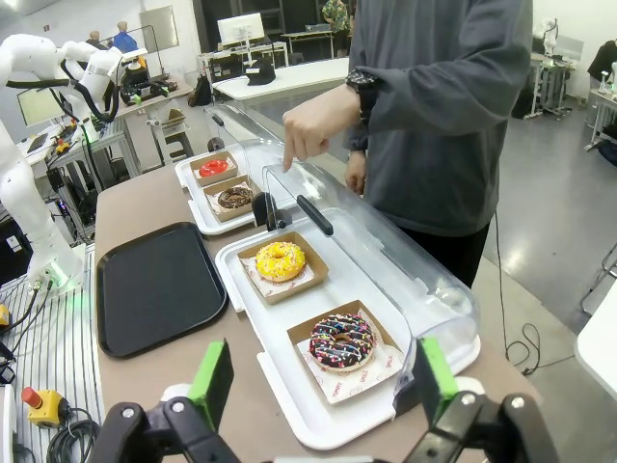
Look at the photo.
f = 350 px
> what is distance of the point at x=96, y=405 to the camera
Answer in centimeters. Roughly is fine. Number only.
59
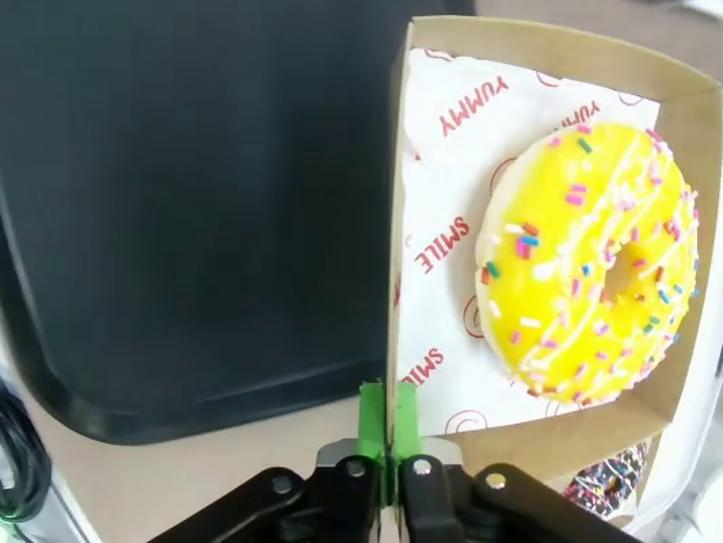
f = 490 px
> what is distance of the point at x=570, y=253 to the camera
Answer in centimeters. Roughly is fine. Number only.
11
